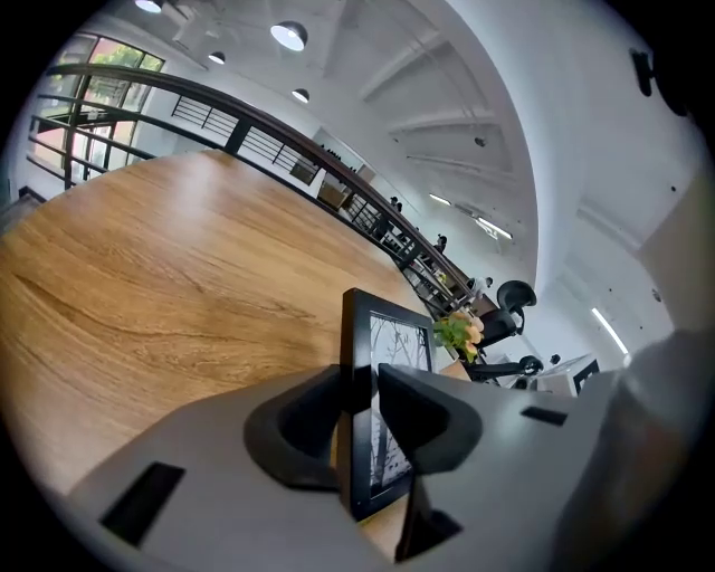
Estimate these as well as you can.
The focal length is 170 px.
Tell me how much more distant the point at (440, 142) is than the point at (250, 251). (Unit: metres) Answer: roughly 2.98 metres
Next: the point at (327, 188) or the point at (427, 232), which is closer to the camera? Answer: the point at (327, 188)
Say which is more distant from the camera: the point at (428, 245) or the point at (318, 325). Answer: the point at (428, 245)
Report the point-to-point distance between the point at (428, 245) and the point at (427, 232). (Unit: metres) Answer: roughly 5.32 metres
